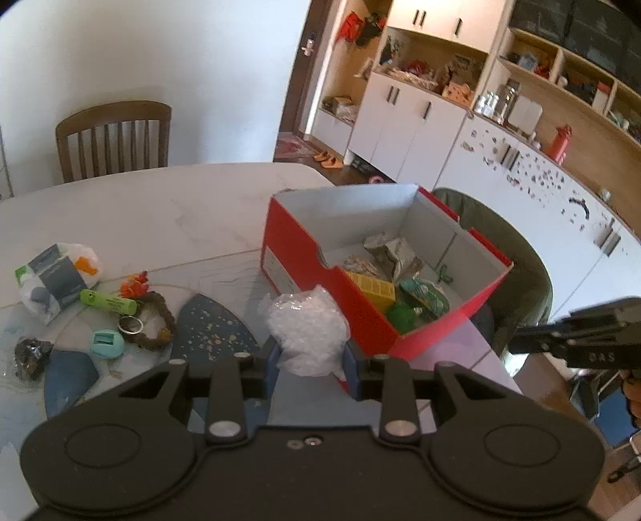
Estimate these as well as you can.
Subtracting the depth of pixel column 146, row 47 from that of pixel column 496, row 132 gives 75.0 cm.
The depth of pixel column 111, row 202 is 41.5 cm.
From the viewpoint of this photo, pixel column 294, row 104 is 285.6 cm away.
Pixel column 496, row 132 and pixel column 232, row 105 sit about 155.1 cm from each other.
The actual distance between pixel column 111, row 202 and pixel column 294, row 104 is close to 298.1 cm.
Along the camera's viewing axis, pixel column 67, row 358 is 22.4 cm out.
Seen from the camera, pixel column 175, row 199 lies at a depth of 46.1 cm.
